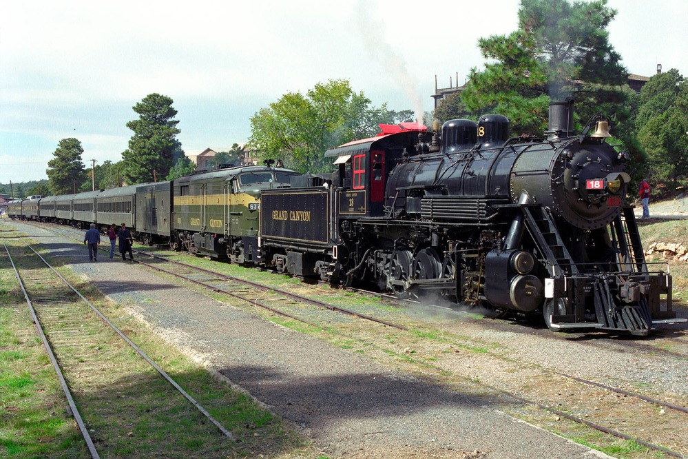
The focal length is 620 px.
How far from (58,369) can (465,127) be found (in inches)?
347

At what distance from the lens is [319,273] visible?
17.3 m

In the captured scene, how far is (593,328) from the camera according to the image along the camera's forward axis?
10023 mm

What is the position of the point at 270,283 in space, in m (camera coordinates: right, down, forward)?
(-2.10, 1.54, 17.78)

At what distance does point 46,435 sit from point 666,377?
278 inches

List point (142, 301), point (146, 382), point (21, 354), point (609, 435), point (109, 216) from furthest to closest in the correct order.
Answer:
point (109, 216), point (142, 301), point (21, 354), point (146, 382), point (609, 435)

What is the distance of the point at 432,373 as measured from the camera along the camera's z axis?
799 centimetres

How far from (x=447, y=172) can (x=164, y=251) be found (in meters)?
21.0

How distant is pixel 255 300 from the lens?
14.5 metres

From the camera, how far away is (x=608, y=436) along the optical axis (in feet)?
18.8

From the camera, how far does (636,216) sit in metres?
30.8

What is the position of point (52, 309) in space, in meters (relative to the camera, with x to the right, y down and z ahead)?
(-6.53, 1.80, 13.97)

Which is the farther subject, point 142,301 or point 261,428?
point 142,301

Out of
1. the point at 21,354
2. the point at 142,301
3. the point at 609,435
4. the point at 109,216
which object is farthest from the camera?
the point at 109,216

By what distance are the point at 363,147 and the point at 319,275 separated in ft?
18.4

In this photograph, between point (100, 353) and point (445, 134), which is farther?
point (445, 134)

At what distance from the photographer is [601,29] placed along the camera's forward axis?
2072 centimetres

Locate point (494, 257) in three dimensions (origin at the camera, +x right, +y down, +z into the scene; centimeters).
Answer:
(257, 48, 1064)

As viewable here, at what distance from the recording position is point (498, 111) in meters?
20.6

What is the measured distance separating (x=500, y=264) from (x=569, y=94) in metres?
11.1

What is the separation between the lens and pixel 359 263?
1541 cm

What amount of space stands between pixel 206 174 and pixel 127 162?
57.4 meters

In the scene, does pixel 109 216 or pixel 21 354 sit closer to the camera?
pixel 21 354
